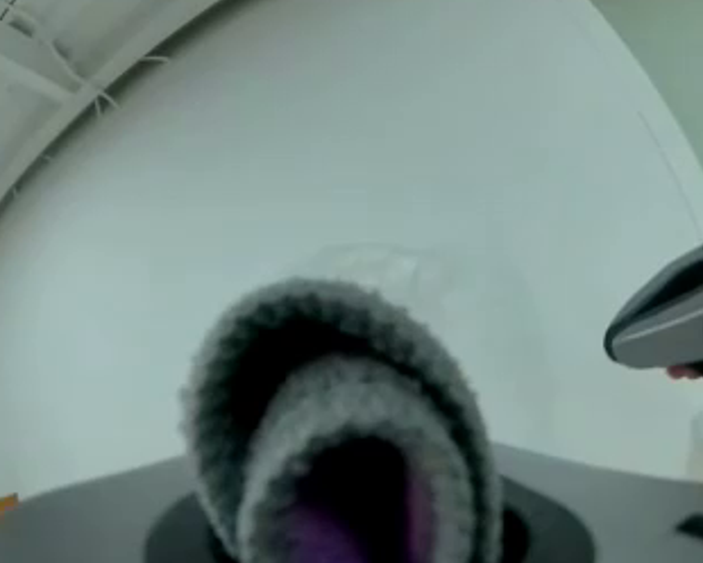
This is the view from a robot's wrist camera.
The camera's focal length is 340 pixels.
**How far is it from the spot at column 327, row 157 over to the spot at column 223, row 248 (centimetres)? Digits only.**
44.7

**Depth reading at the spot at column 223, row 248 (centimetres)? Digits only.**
107.6

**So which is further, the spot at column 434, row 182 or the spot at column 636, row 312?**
spot at column 434, row 182

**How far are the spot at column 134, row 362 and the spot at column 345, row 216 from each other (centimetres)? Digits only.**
97.6

